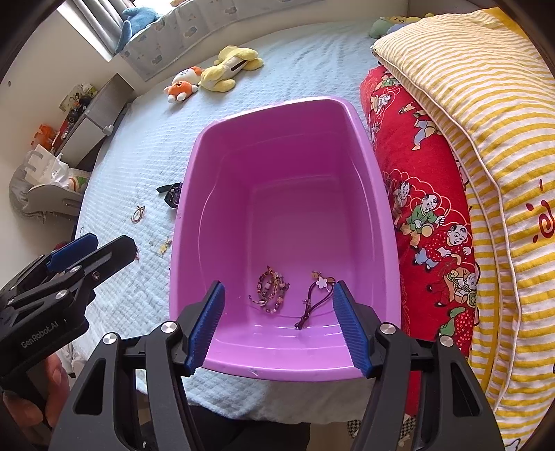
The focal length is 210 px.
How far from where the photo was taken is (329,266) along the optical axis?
14.54 inches

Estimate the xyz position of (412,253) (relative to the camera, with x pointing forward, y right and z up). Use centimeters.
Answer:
(19.6, 14.3, -1.8)

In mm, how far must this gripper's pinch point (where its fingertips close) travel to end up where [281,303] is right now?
257

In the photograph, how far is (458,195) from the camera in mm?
149

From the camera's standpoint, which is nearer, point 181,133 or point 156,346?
point 156,346

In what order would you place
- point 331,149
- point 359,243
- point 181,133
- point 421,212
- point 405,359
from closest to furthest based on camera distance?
point 405,359
point 421,212
point 359,243
point 331,149
point 181,133

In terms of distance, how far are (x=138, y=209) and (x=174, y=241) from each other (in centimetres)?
44.7

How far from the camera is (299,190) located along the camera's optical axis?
1.405 feet

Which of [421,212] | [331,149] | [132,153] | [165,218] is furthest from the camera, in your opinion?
[132,153]

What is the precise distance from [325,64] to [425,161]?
24.43 inches

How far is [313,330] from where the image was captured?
34.4cm

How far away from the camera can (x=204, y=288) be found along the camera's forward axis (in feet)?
0.923

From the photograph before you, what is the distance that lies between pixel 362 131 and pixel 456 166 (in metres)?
0.122

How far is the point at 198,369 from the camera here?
14.53 inches

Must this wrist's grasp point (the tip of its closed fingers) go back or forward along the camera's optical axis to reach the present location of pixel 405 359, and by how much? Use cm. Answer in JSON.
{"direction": "back", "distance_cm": 7.2}

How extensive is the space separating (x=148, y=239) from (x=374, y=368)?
0.597 metres

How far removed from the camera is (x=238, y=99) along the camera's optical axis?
0.581 metres

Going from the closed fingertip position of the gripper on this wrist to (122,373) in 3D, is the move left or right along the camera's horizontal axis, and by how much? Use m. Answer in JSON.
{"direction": "left", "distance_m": 0.061}

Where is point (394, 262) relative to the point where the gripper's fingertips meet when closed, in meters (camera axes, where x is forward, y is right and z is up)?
(0.048, 0.107, 0.013)

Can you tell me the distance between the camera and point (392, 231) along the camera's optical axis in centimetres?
18.6

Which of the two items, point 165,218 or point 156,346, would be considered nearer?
point 156,346

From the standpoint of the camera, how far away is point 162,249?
48.2cm

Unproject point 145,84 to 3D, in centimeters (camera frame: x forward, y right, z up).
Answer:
(86.9, -83.4, 95.3)

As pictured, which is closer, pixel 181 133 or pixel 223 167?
pixel 223 167

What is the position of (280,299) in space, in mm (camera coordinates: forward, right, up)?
(373, 2, -112)

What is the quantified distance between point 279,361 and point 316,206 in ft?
0.961

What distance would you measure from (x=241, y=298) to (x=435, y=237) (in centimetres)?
32.6
